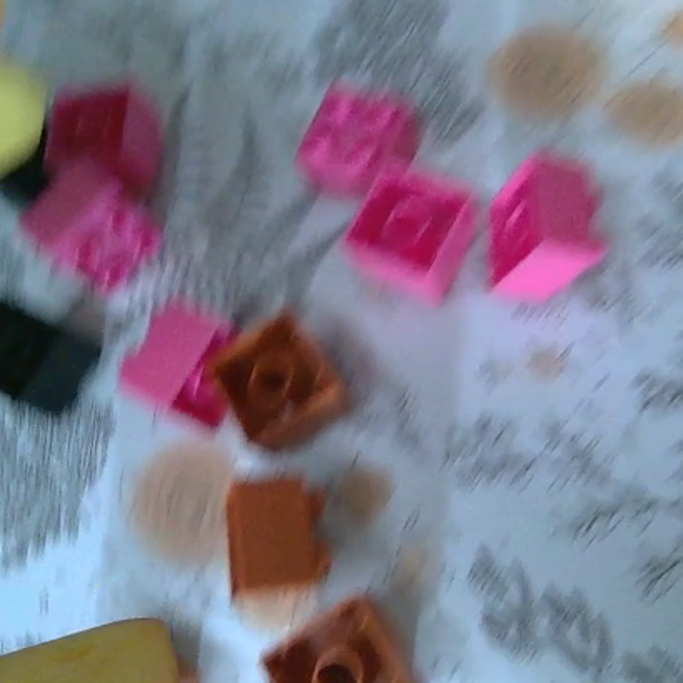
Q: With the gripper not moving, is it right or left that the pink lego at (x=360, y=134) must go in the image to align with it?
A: right
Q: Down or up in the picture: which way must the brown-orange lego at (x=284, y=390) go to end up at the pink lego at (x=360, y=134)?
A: up
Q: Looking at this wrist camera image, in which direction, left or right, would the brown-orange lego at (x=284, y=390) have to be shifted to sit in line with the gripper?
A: right
